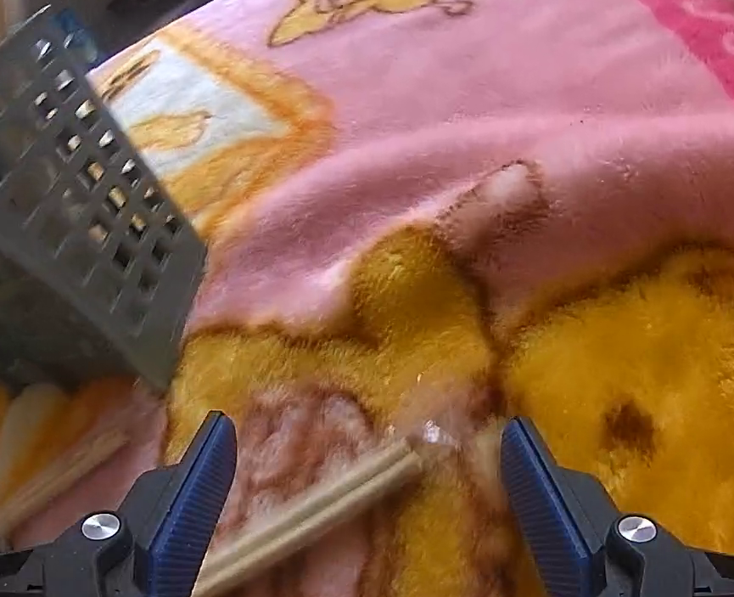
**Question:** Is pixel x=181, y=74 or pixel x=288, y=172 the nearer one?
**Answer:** Going with pixel x=288, y=172.

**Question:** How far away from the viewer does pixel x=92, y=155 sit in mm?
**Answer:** It's 152 millimetres away.

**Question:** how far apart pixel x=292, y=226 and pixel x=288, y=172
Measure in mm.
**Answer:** I get 37 millimetres.

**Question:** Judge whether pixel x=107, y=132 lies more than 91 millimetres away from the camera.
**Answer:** Yes.

